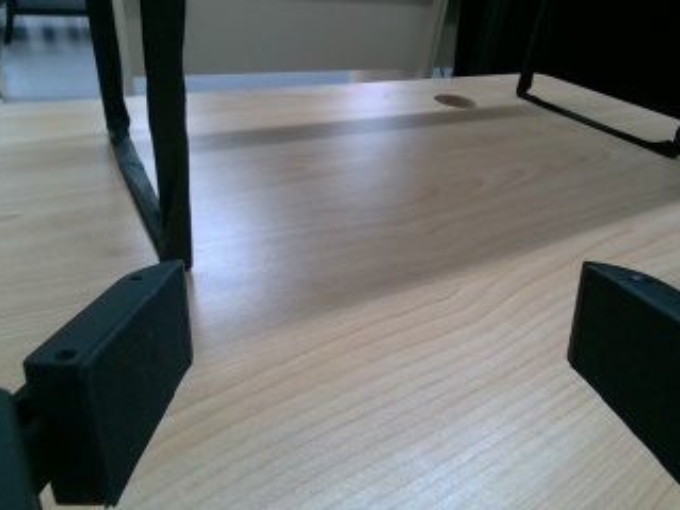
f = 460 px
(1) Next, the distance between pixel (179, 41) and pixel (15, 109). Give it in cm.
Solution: 32.8 cm
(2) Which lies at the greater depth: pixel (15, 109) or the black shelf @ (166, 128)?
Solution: pixel (15, 109)
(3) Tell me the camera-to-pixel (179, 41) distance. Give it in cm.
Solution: 17.2 cm
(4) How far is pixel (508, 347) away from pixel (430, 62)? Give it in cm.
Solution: 168.6 cm
